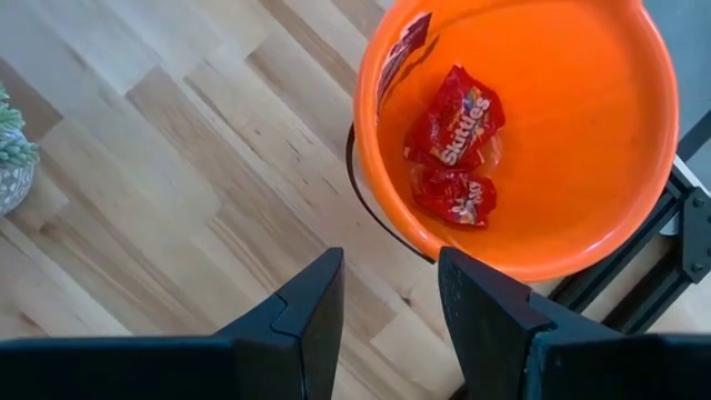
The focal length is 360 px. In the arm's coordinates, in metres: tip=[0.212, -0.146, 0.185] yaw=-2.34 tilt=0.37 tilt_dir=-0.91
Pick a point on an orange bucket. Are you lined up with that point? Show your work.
Orange bucket: pixel (622, 167)
Going straight down, the gripper lands at: (363, 224)
Offset right in the picture ≈ 0.141 m
Offset up in the picture ≈ 0.039 m
Picture right, in the arm's axes = (cos(yaw), sin(yaw)) = (cos(-2.34), sin(-2.34)) = (-0.696, -0.718)
Picture up, in the arm's axes = (-sin(yaw), cos(yaw)) = (0.718, -0.696)
Move = offset right × picture right + offset up × picture up = 0.141 × (-0.696, -0.718) + 0.039 × (0.718, -0.696) = (-0.070, -0.128) m
Goal = tip + move = (0.212, -0.146) + (-0.070, -0.128) = (0.142, -0.274) m
Distance to move = √((-0.070)² + (-0.128)²) = 0.146 m
Lined up (within 0.02 m)? 0.146 ≥ 0.02, so no
